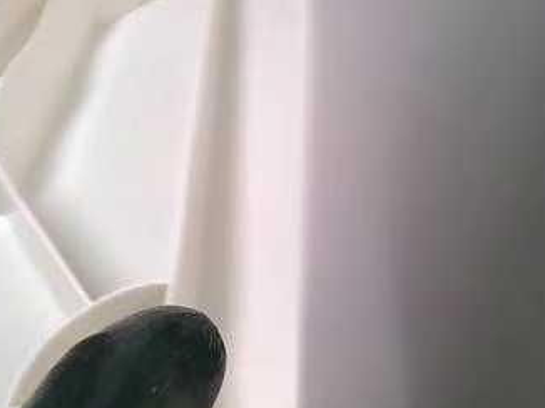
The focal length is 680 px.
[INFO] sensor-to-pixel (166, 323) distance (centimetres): 9.1
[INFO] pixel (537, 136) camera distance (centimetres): 4.5
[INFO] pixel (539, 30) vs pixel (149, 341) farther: pixel (149, 341)
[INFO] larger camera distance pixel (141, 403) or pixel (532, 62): pixel (141, 403)
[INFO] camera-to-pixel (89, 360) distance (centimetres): 7.4
